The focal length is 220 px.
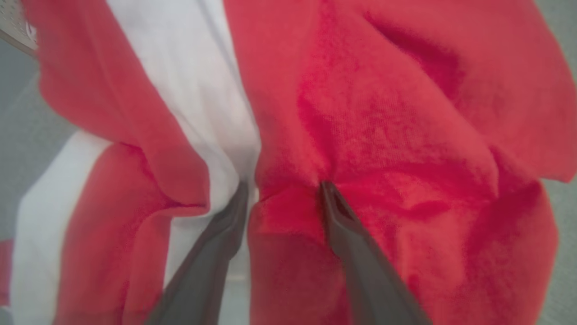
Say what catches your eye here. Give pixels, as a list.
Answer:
- garment (383, 136)

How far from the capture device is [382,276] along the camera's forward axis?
2.45 inches

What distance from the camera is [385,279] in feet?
0.202
